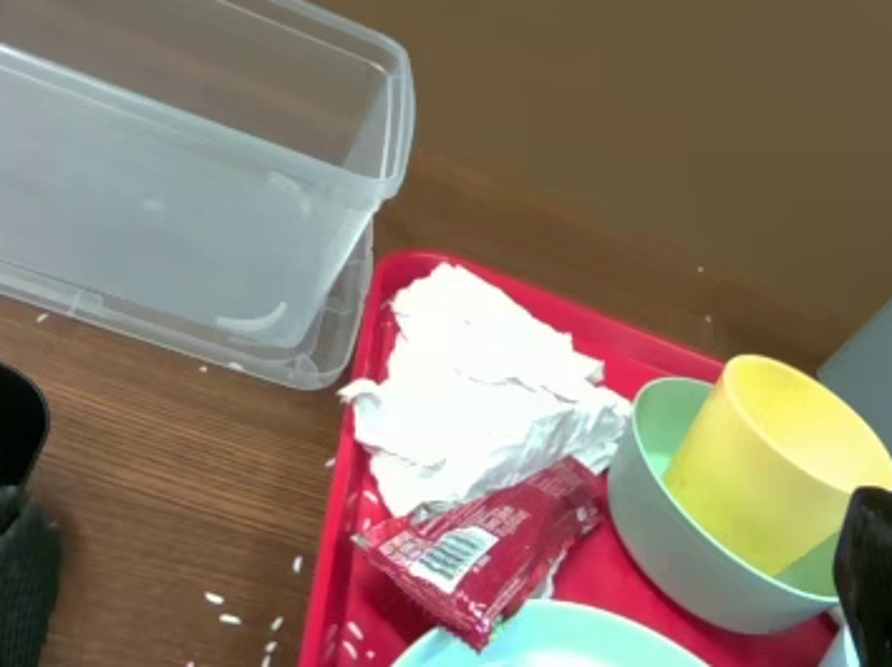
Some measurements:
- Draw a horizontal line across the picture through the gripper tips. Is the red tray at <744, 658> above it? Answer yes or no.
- No.
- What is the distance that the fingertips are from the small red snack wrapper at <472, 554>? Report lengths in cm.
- 20.3cm in a straight line.
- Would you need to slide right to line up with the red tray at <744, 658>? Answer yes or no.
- yes
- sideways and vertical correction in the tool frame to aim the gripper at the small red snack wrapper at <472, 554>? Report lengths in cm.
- It's 0.9cm to the right and 15.1cm down in the gripper's frame.
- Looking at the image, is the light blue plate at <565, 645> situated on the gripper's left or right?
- Going by the photo, right.
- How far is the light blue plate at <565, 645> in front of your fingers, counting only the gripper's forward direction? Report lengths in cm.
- Estimated 12.4cm.
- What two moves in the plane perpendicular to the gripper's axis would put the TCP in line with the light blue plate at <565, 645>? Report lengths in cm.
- Aligning the claw with the light blue plate at <565, 645> in gripper coordinates takes 4.3cm to the right and 18.3cm down.
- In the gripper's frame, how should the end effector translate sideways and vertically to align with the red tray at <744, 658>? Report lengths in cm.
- To center the red tray at <744, 658> on the tool axis, the gripper moves 12.2cm to the right and 22.6cm down.
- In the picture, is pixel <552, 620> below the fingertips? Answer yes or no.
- Yes.
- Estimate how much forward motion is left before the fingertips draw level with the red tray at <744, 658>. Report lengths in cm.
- Approximately 15.2cm.
